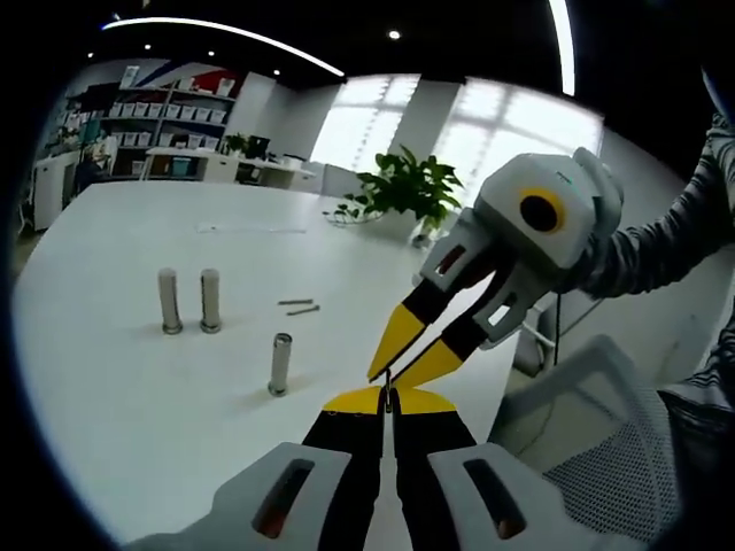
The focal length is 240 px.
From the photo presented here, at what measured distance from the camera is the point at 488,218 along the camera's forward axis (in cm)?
14.5

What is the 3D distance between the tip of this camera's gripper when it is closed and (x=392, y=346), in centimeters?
3.1

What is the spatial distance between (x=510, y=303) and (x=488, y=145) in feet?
9.25

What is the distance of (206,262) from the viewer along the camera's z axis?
12.17 inches

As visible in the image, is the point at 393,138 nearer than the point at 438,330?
No

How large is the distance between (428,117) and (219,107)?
399.9 centimetres

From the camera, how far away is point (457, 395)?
0.27m

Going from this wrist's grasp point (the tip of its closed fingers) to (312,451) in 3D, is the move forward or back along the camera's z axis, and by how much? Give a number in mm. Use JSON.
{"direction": "back", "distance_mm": 59}

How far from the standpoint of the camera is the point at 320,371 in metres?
0.23

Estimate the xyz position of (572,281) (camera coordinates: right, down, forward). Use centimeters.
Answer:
(16.4, 0.0, 16.3)

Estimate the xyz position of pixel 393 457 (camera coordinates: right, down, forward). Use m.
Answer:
(0.009, 0.148, 0.166)

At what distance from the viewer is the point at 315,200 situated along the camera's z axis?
1128 millimetres

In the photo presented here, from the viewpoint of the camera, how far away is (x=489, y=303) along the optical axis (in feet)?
0.46

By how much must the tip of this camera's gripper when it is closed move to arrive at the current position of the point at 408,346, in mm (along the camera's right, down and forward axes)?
(12, -21, 24)

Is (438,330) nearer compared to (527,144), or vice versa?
(438,330)

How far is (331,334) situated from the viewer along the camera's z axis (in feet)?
0.95

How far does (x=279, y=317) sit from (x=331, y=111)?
4681 millimetres

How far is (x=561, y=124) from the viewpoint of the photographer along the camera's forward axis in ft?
5.57

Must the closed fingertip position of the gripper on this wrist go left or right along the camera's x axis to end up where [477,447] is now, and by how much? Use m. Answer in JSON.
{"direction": "right", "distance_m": 0.025}

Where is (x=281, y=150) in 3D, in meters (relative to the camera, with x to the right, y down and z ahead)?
(-2.208, -2.865, 4.451)

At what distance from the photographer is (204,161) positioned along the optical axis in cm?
211.4

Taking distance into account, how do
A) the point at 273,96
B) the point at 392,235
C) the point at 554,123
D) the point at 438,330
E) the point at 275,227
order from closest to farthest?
the point at 438,330
the point at 275,227
the point at 392,235
the point at 554,123
the point at 273,96

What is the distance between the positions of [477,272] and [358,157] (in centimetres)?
371.0

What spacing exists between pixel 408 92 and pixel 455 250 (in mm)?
3797

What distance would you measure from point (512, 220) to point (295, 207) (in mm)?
854

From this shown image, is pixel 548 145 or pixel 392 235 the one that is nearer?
pixel 392 235

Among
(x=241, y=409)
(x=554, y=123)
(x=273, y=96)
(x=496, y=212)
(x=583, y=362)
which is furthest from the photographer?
(x=273, y=96)
